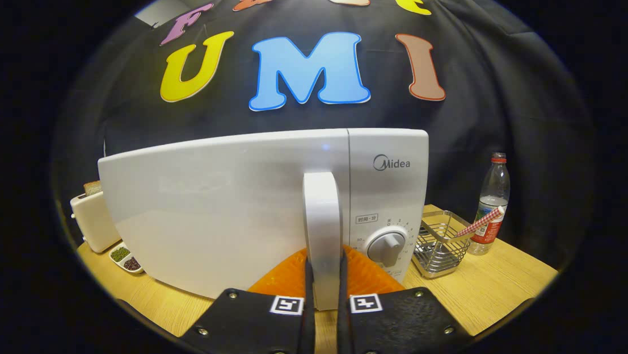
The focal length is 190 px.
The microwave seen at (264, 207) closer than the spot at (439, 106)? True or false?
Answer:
True
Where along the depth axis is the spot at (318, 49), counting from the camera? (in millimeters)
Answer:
418 mm
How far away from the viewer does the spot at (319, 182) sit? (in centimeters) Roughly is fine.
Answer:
11 cm
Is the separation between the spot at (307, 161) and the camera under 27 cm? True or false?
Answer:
True
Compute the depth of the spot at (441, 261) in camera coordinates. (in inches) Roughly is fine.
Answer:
8 in
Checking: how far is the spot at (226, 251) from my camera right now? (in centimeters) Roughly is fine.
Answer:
14 cm
